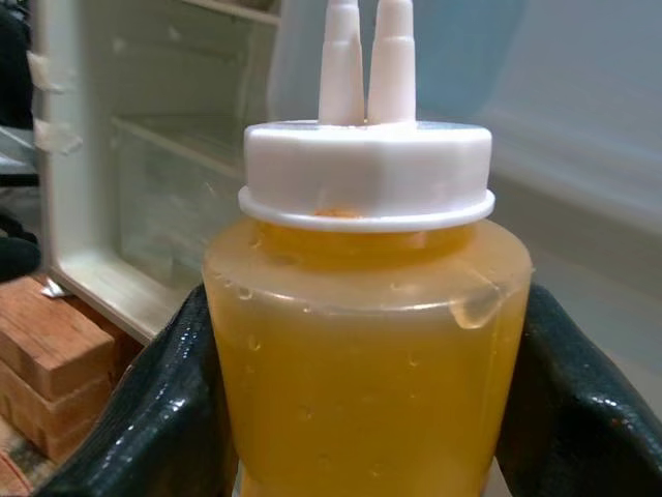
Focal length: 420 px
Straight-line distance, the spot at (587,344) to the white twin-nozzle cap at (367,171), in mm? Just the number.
42
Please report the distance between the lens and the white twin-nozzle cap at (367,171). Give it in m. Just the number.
0.055
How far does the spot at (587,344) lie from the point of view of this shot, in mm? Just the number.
63
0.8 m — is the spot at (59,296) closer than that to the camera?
Yes
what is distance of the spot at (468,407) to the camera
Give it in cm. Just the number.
6.1
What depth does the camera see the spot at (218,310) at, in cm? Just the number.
6.2
